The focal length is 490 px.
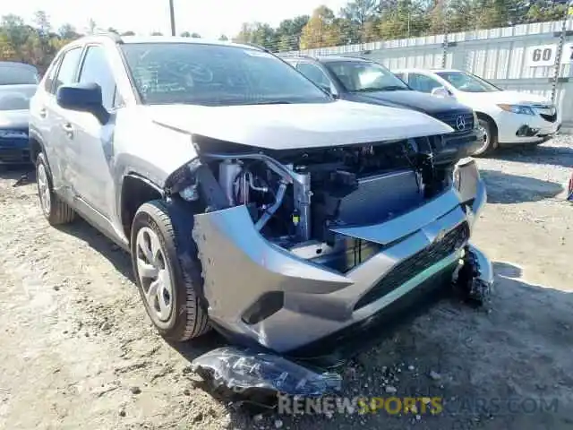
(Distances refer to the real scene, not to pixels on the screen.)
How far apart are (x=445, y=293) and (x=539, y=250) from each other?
1.97 meters

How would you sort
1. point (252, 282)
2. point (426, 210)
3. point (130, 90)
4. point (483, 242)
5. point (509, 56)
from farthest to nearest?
1. point (509, 56)
2. point (483, 242)
3. point (130, 90)
4. point (426, 210)
5. point (252, 282)

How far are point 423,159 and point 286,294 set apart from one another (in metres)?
1.44

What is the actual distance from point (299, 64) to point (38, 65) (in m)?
34.7

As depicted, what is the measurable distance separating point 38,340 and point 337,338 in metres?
1.91

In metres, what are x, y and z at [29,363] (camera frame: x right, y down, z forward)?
(-1.47, 0.85, 2.80)

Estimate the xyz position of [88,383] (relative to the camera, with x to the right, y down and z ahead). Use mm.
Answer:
(-1053, 896, 2605)

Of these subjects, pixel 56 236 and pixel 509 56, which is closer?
pixel 56 236

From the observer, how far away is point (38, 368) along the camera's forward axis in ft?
9.01

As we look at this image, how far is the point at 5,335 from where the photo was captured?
3082 millimetres

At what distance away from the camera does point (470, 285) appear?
3.34 metres

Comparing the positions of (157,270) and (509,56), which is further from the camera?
(509,56)

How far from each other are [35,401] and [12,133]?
6.32 metres

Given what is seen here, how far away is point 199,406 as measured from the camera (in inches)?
96.1

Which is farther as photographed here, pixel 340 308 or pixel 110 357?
pixel 110 357

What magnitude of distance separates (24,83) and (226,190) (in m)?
9.45

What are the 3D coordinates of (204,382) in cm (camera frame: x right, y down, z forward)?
(-43, 87, 255)

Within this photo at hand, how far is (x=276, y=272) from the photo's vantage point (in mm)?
2080

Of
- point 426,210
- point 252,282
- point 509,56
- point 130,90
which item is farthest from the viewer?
point 509,56

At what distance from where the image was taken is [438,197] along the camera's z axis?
2771 millimetres

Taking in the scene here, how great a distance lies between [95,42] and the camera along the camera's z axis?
3.80 m

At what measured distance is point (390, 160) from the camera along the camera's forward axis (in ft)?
9.72

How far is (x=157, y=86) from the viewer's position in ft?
10.3
